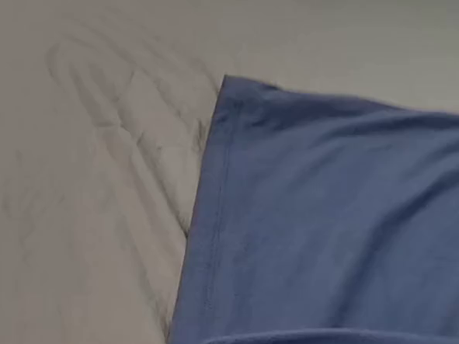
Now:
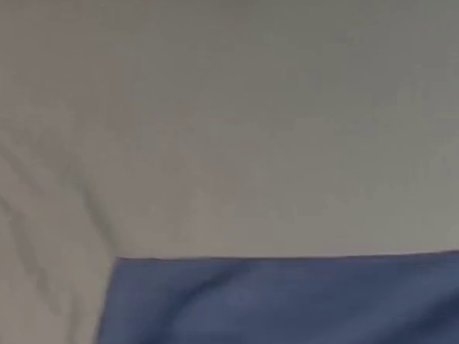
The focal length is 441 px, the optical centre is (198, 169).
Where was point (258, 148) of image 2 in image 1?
[322, 81]
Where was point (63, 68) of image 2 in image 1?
[187, 9]
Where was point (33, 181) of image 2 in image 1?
[170, 64]
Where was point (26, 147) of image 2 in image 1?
[162, 45]
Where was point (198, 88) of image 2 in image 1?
[286, 42]
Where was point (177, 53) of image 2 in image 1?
[272, 20]
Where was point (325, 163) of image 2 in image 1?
[363, 98]
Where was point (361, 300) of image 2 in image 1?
[376, 160]
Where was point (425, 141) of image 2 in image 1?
[428, 104]
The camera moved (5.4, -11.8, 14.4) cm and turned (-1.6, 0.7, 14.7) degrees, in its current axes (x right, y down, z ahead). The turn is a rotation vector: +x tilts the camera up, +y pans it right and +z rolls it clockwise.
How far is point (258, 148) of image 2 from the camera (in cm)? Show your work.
Same point in image 1: (322, 81)
Lens distortion: too large to triangulate
Estimated depth ≈ 29.0 cm
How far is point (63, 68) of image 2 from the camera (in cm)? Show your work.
Same point in image 1: (187, 9)
Lens distortion: too large to triangulate
Estimated depth ≈ 40.6 cm
